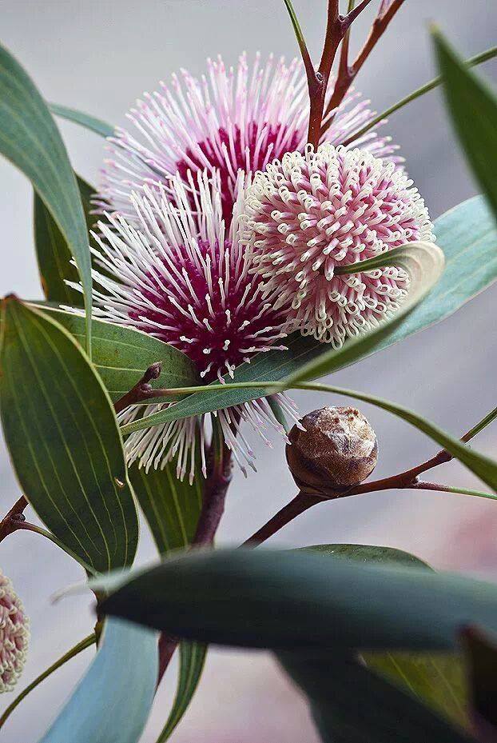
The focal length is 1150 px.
the thin twig at (205, 520) measured width ... 0.005 m
the flower cluster at (244, 233) - width ... 0.068 m
width of the brown seed capsule at (331, 450) in scene ... 0.020 m
the white globular flower head at (188, 305)-the thin twig at (205, 520) closer to camera ... the white globular flower head
